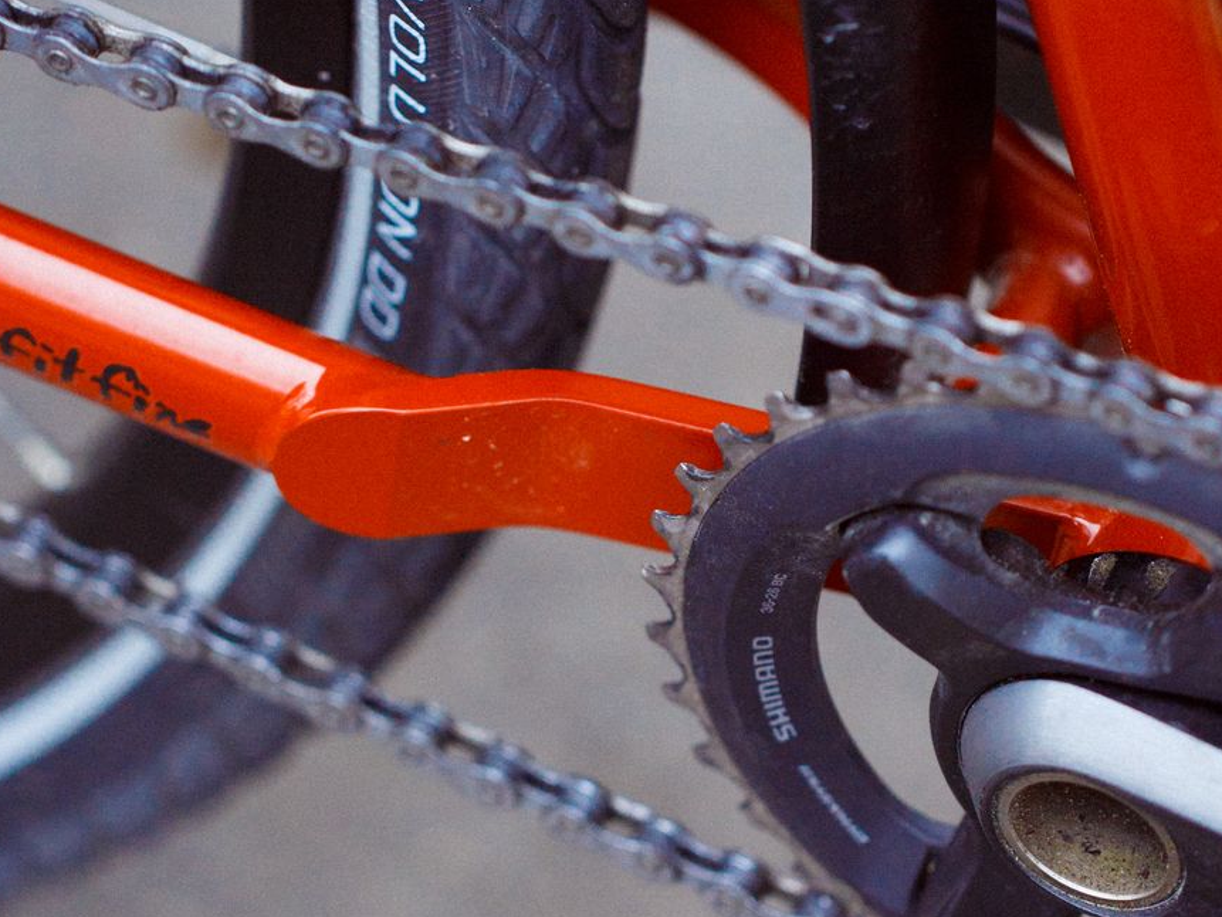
Q1. How far does the camera sit from the spot at [1218, 54]? Reply in plain English.
A1. The spot at [1218, 54] sits 461 millimeters from the camera.

Q2. Find the depth of the crank bolt at [1086, 845]. Reply in plain English.
A2. From where the picture was taken, the crank bolt at [1086, 845] is about 493 millimeters away.

Q3. depth of the spot at [618, 453]
Reply in plain English.
A3. The distance between the lens and the spot at [618, 453] is 495 millimeters.

Q4. Camera-to-spot at [318, 439] range? Reply in plain English.
A4. The camera is separated from the spot at [318, 439] by 497 millimeters.

Q5. How far away does the spot at [1002, 770] sit from the point where this was shot? Reply in plain English.
A5. The depth at the spot at [1002, 770] is 480 millimeters.

Q6. what is distance between the spot at [618, 453] and the crank bolt at [1086, 845]
Reply in plain English.
A6. The distance separating the spot at [618, 453] and the crank bolt at [1086, 845] is roughly 83 millimeters.

